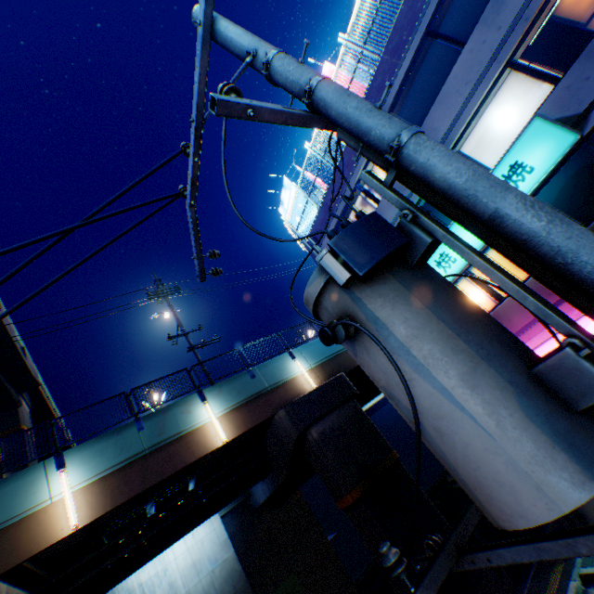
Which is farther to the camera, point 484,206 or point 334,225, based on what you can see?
point 334,225

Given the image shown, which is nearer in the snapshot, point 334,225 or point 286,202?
point 334,225

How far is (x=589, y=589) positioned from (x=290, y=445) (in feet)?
32.4

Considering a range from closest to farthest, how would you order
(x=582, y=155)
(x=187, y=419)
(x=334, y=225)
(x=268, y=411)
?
(x=582, y=155) → (x=187, y=419) → (x=268, y=411) → (x=334, y=225)

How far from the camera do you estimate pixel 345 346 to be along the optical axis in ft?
6.43

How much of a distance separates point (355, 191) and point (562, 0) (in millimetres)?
7951

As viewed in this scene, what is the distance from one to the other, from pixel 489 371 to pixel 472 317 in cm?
30

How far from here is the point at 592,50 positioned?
719 cm

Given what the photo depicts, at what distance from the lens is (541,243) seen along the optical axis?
1.25m

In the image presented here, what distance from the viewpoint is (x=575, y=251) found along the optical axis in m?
1.18

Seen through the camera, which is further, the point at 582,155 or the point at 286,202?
the point at 286,202

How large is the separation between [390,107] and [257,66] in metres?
11.2

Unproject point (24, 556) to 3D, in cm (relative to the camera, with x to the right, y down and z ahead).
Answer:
(-778, 741, 848)

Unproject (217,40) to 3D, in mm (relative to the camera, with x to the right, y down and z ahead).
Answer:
(-713, -2305, 2668)

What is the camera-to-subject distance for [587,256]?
1156mm

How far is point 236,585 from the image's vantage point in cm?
1576

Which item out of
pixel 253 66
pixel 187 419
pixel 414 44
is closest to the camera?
pixel 253 66

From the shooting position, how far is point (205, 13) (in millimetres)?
2555

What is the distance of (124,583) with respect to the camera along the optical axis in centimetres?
1461

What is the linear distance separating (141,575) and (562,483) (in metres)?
21.1

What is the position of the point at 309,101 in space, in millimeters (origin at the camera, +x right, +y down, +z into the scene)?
(85, -1323, 2012)

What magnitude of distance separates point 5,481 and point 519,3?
2051cm

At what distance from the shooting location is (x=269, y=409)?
13.7 meters
